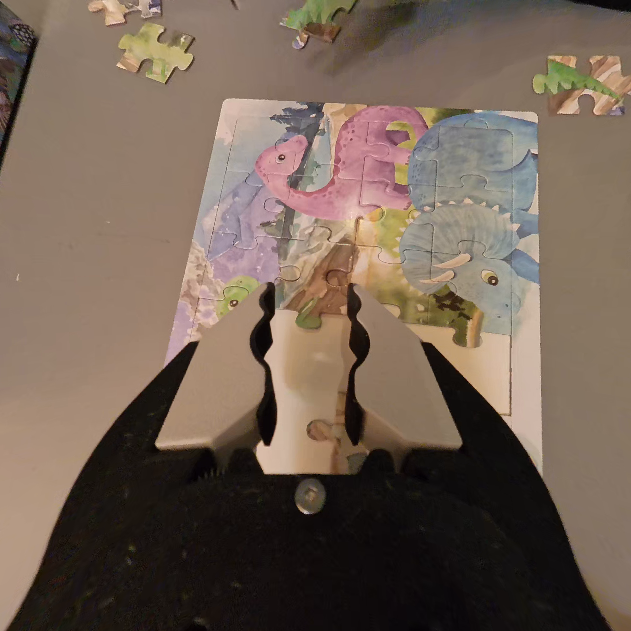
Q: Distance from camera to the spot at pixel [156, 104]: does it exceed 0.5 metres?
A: no
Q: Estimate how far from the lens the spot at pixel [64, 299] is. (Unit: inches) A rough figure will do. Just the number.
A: 7
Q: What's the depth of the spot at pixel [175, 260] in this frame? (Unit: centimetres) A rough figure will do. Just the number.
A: 17
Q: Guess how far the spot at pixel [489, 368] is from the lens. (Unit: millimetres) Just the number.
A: 149
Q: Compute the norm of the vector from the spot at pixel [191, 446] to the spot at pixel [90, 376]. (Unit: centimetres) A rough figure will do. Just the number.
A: 15
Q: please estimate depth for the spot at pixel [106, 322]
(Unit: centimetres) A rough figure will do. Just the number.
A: 17
